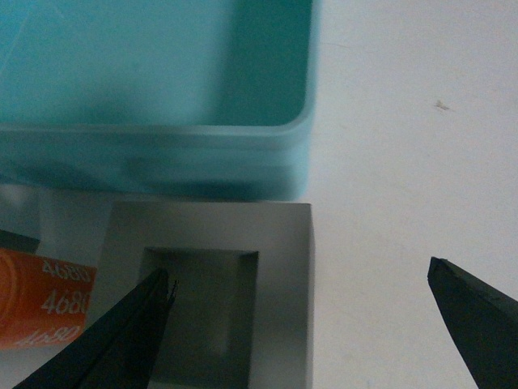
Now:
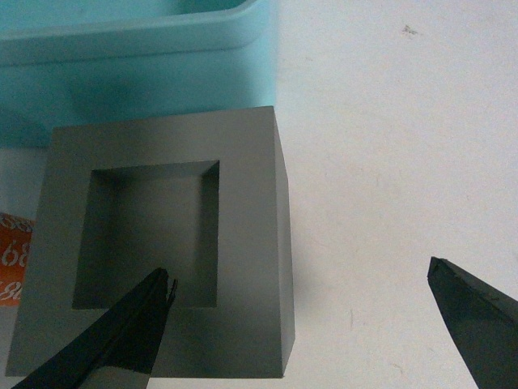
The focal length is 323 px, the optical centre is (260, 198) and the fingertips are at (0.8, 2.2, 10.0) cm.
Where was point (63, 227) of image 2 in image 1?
[116, 296]
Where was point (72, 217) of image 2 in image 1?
[124, 288]
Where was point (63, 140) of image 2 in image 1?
[122, 219]
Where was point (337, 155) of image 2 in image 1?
[364, 223]
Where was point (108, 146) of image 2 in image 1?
[161, 228]
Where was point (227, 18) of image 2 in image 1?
[276, 133]
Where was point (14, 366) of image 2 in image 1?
out of view
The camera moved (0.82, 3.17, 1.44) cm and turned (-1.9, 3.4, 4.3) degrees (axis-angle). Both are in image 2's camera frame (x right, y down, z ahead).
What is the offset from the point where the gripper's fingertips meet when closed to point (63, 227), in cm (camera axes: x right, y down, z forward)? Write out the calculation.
In image 1: (116, 296)
Lens distortion: small
Without the rotation = (116, 296) rotated by (1.9, -3.4, -4.3) degrees = (102, 298)
Shift in y = 298 - 227 = 71 px
Pixels from centre = 298 - 198 = 100 px
Depth = (focal length * move down - pixels from centre * move ahead) / shift = (323 * 3.17 - 100 * 1.44) / 71 = (1023.91 - 144) / 71 = 879.91 / 71 = 12.4 cm
Right of the camera = (x - centre x) * depth / focal length = (63 - 260) * 12.4 / 323 = -7.6 cm
Down from the camera = (y - centre y) * depth / focal length = (227 - 198) * 12.4 / 323 = 1.1 cm
From the fingertips = (right, down, depth) - fingertips = (-7.6, 1.1, 12.4) - (0.8, 2.2, 10.0) = (-8.4, -1.1, 2.4) cm
If I closed now, would that point be between the fingertips? no
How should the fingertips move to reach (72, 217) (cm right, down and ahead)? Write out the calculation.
In image 1: (124, 288)
Lens distortion: small
Without the rotation = (124, 288) rotated by (1.9, -3.4, -4.3) degrees = (109, 290)
Shift in y = 290 - 217 = 73 px
Pixels from centre = 290 - 198 = 92 px
Depth = (focal length * move down - pixels from centre * move ahead) / shift = (323 * 3.17 - 92 * 1.44) / 73 = (1023.91 - 132.48) / 73 = 891.43 / 73 = 12.2 cm
Right of the camera = (x - centre x) * depth / focal length = (72 - 260) * 12.2 / 323 = -7.1 cm
Down from the camera = (y - centre y) * depth / focal length = (217 - 198) * 12.2 / 323 = 0.7 cm
From the fingertips = (right, down, depth) - fingertips = (-7.1, 0.7, 12.2) - (0.8, 2.2, 10.0) = (-7.9, -1.5, 2.2) cm
If I closed now, would that point be between the fingertips? no
